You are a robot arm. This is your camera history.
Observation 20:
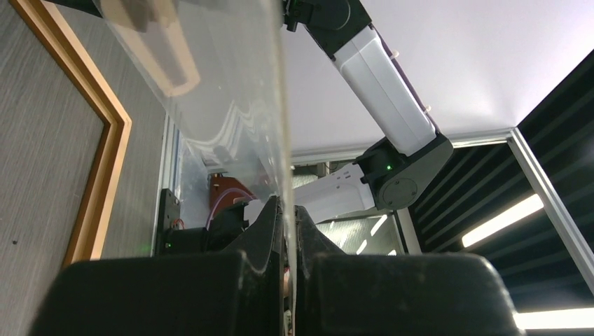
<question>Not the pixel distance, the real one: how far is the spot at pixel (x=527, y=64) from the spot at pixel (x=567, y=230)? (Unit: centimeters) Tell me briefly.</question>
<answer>Around 40.4 cm, point to point.</answer>
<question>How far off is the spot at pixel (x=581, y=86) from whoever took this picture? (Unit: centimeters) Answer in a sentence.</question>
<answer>It's roughly 181.7 cm from the lens.</answer>
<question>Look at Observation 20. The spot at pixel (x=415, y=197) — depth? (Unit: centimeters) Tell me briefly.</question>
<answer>43.6 cm.</answer>
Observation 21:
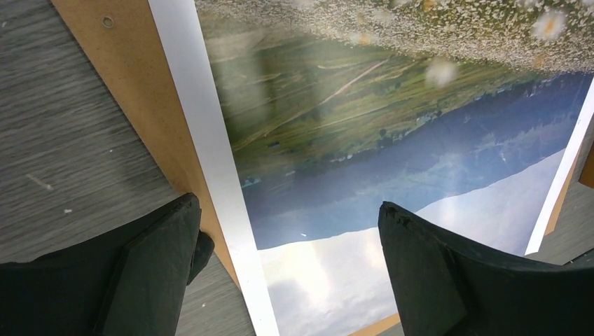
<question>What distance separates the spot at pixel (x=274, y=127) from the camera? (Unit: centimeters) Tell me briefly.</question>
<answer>Approximately 15.5 cm.</answer>
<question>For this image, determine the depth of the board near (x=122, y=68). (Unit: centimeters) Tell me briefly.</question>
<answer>Looks like 12.0 cm.</answer>
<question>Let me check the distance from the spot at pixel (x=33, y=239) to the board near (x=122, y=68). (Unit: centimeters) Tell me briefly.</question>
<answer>Looks like 9.3 cm.</answer>
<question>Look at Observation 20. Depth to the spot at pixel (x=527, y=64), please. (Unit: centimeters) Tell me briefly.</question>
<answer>Close to 67.2 cm.</answer>
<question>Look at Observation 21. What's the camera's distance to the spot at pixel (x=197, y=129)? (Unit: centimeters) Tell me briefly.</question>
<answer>Around 14.3 cm.</answer>
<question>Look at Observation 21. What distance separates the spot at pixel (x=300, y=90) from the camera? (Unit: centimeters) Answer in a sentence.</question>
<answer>The depth is 15.1 cm.</answer>
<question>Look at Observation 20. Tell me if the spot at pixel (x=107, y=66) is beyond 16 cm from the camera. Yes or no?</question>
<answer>yes</answer>
